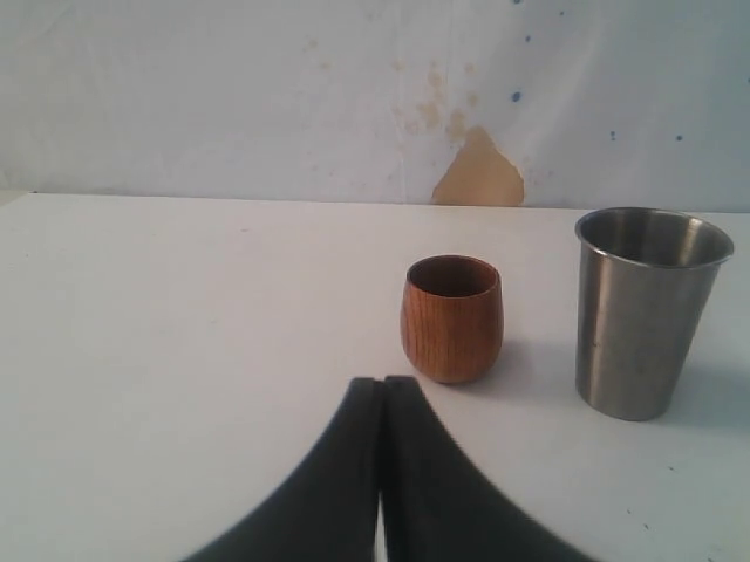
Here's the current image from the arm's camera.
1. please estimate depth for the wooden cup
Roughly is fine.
Approximately 15in
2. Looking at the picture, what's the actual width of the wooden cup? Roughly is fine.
Approximately 3in
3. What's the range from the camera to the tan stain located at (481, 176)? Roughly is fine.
Approximately 28in
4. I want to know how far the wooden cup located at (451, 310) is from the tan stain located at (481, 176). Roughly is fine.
Approximately 15in
